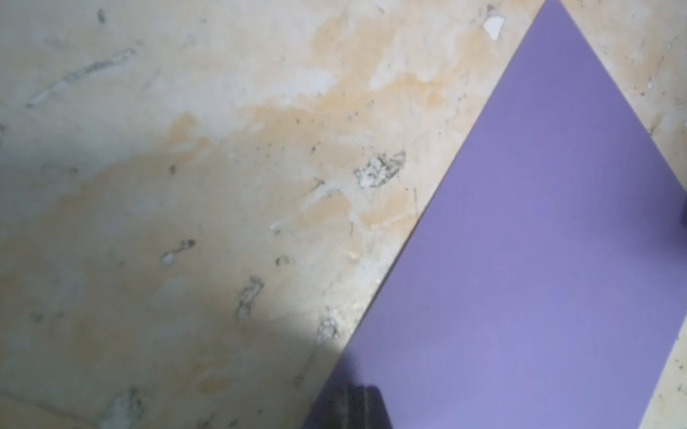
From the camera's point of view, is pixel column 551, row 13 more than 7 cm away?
Yes.

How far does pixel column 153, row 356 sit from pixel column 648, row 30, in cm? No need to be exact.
That's roughly 18 cm.

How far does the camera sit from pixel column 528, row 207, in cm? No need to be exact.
The camera is 11 cm from pixel column 528, row 207.

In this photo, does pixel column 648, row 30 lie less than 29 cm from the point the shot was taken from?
Yes.

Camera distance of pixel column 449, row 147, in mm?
102 mm, roughly.

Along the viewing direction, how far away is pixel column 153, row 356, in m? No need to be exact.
Pixel column 153, row 356 sits about 0.08 m away.

